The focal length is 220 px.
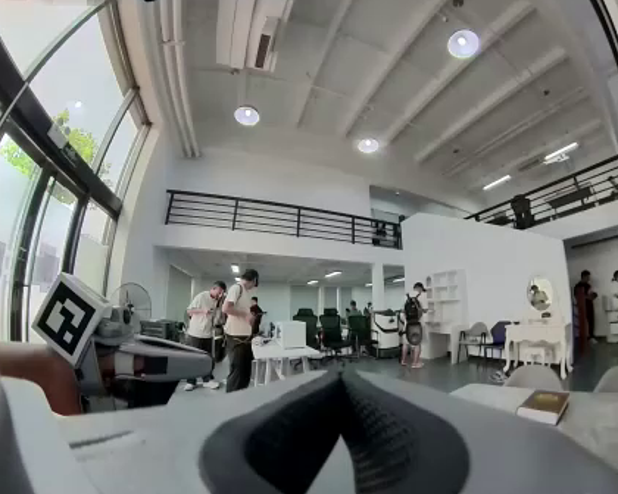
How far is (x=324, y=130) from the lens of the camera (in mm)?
7006

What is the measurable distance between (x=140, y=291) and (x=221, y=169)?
377.1 centimetres

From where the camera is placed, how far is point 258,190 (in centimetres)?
616.8

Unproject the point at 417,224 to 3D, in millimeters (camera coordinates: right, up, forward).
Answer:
(3239, 724, 6197)

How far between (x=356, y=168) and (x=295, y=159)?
2.127 m

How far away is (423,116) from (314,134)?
360.8cm

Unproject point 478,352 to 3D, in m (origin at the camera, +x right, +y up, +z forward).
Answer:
(3.541, -2.214, 3.568)

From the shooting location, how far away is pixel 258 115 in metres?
4.965

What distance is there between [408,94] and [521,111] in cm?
372.1

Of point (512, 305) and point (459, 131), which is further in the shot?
point (459, 131)

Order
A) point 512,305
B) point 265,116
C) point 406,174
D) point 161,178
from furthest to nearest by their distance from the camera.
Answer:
point 406,174
point 265,116
point 161,178
point 512,305

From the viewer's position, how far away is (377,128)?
687.6cm

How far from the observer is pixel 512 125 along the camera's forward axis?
16.659 ft

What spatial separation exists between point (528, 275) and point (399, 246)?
4572 mm

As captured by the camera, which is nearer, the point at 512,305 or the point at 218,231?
the point at 512,305

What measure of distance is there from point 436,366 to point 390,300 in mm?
5686

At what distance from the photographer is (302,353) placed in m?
2.136

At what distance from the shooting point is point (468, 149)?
21.974 ft

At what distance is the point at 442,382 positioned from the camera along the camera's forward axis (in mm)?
2798

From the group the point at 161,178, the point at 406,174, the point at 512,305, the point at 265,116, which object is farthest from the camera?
the point at 406,174

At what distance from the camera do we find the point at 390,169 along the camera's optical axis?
767.9cm

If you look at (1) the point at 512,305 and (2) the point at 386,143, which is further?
(2) the point at 386,143

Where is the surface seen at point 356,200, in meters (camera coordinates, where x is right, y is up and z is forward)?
(1.519, 1.511, 6.987)
